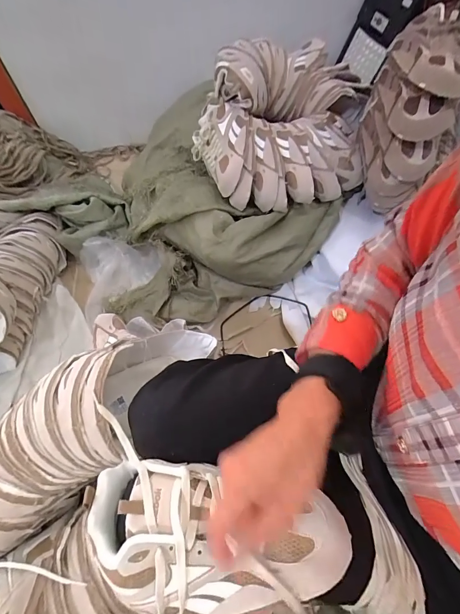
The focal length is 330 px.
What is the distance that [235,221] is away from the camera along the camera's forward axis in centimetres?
81.8

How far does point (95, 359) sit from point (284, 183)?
0.602m

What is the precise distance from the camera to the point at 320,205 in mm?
864

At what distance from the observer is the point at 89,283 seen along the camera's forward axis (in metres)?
1.010

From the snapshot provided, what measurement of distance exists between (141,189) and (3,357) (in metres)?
0.593

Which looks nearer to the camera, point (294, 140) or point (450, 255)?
point (450, 255)

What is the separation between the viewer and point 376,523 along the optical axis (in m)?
0.326

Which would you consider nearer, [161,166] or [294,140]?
[294,140]

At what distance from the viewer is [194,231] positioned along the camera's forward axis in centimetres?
84.2

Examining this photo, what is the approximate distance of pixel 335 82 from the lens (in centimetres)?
91.7

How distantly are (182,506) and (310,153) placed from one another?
785 mm

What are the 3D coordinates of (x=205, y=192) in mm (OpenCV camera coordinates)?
(-64, -286, 845)

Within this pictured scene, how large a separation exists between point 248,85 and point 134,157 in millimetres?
658

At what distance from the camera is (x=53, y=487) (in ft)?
1.290

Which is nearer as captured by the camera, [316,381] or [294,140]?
[316,381]

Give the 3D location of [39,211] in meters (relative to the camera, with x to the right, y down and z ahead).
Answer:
(-0.561, -0.278, 0.963)

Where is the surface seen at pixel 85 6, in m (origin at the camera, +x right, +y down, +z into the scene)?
(-0.281, -0.576, 0.654)

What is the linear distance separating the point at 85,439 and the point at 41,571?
14.7 cm

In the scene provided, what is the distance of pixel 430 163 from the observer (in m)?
0.749

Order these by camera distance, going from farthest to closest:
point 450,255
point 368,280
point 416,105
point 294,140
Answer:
point 294,140 > point 416,105 > point 368,280 > point 450,255

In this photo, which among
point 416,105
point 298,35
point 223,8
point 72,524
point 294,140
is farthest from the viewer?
point 298,35

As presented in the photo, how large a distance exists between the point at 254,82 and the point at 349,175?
0.325 m

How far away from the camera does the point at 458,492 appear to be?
20.1 cm
